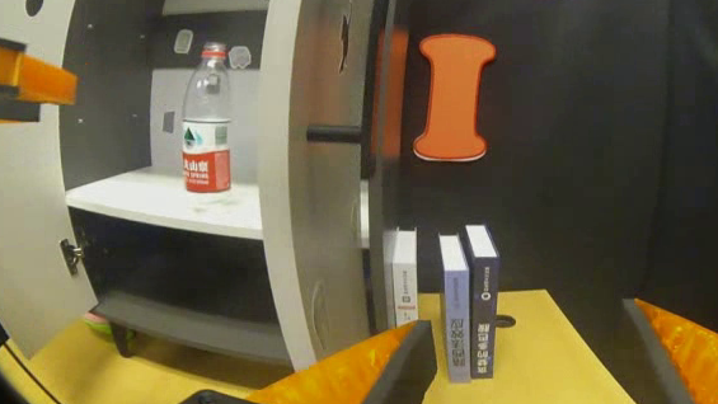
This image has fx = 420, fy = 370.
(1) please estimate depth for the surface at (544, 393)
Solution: I'd say 554 millimeters.
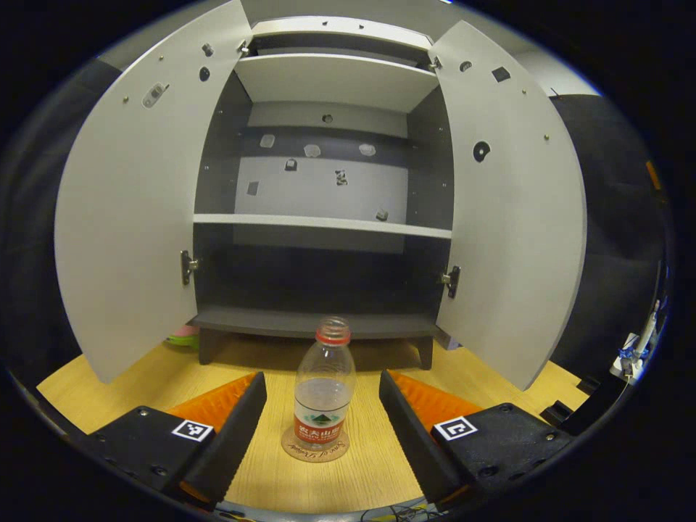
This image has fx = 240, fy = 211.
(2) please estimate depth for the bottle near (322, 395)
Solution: I'd say 181 millimeters.
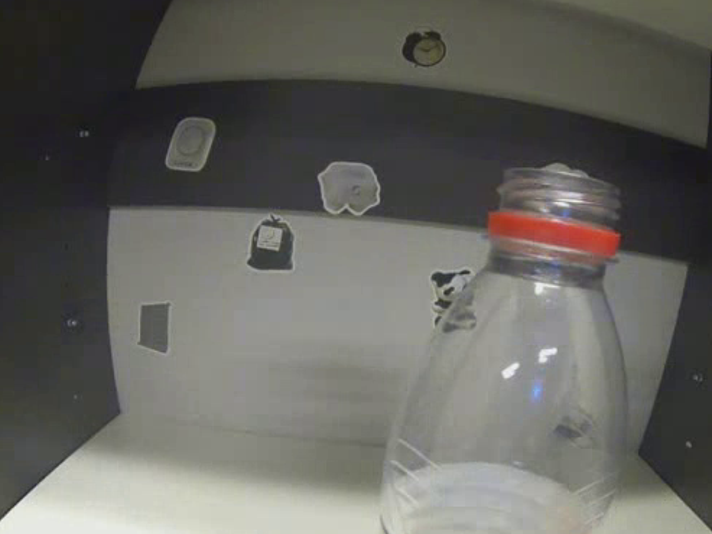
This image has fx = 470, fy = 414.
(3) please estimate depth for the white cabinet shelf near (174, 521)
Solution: I'd say 239 millimeters.
